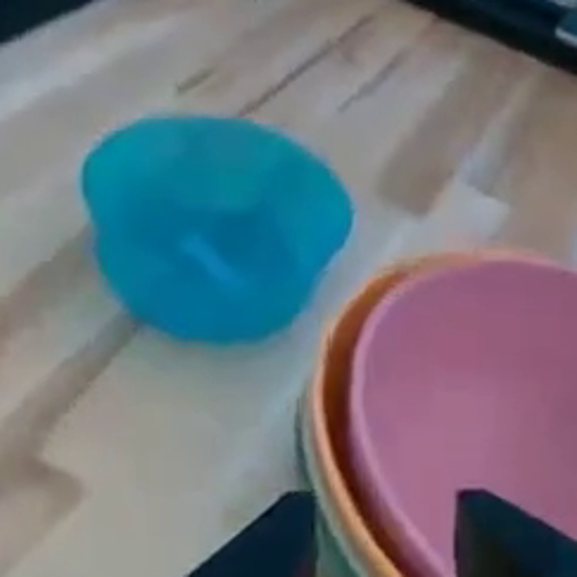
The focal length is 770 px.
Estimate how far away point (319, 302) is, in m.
0.386
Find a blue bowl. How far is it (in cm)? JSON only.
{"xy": [222, 207], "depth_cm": 39.7}
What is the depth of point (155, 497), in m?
0.295
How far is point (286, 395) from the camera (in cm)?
34.9
